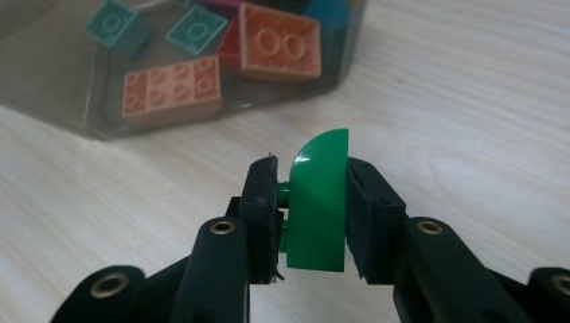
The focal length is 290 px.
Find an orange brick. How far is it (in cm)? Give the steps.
Position in the image: (172, 92)
Endpoints: (124, 104), (219, 84)
Span in the image = √((219 - 124)² + (104 - 84)²) = 97 px
Real span ≈ 6.1 cm
Depth = focal length · real span / span in the image = 290 · 6.1 / 97 = 18.2 cm
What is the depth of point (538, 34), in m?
0.18
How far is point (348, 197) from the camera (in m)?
0.09
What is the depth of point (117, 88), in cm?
22.3
